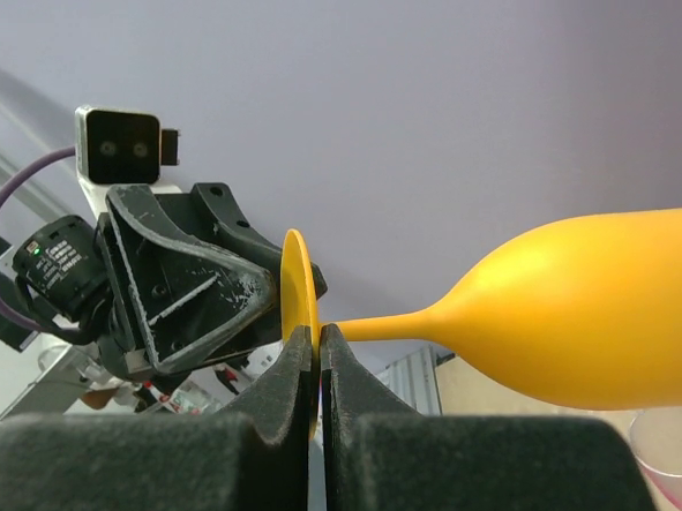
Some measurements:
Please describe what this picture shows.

The picture shows a yellow stemmed goblet lying sideways in front of the dark gripper fingers at the bottom edge, with a black robotic gripper at its base on the left and a plain pale surface behind.

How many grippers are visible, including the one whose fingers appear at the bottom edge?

Two grippers are visible.

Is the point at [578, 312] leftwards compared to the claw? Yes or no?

no

